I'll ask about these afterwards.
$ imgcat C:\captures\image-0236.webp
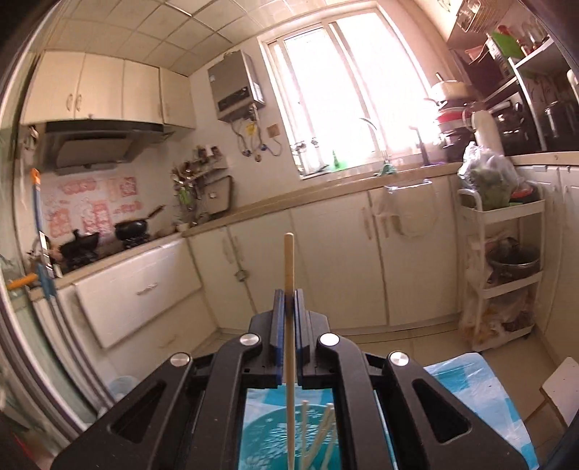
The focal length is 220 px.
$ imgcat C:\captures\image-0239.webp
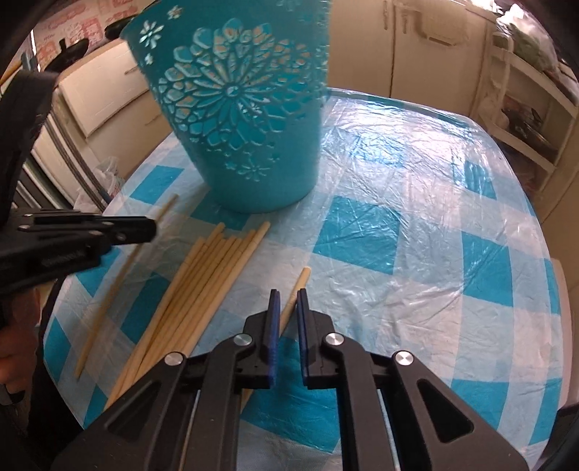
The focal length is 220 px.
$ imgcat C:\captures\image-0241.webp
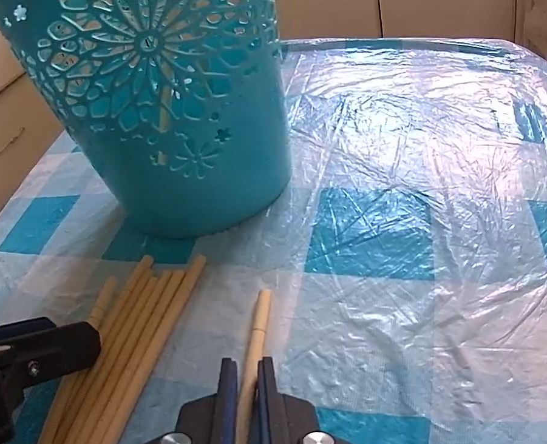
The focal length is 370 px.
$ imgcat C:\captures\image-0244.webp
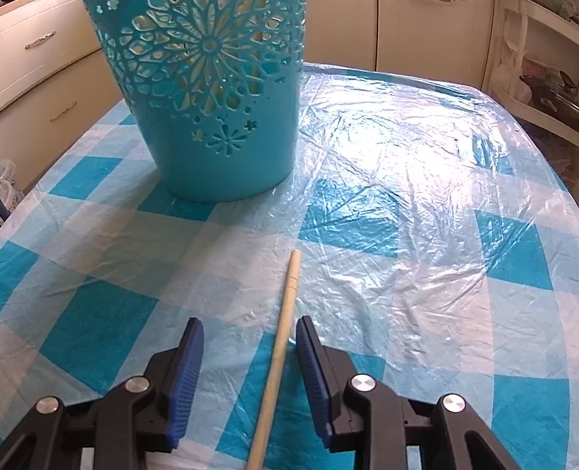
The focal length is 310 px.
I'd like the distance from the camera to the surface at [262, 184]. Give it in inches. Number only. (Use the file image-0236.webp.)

64.2

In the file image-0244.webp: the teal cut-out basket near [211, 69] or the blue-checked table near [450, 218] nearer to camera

teal cut-out basket

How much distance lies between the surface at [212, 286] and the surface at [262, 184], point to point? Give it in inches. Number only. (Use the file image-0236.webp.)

32.3

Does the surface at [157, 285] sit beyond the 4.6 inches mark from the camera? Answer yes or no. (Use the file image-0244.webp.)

Yes

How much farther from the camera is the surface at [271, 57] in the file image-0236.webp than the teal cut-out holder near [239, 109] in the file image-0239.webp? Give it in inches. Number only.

50.5

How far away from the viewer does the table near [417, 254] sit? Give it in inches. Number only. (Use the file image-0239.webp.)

5.4

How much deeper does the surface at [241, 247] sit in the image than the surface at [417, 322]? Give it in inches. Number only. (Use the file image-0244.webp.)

1.4

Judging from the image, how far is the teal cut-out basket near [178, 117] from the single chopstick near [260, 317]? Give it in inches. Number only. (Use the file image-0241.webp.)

3.3

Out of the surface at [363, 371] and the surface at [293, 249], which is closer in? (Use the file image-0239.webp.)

surface at [363, 371]

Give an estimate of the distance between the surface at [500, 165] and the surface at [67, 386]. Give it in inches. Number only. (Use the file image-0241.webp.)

9.6

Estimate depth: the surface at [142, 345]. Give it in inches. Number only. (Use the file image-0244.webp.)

4.9

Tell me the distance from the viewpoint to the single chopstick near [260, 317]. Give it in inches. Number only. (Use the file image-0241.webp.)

5.5

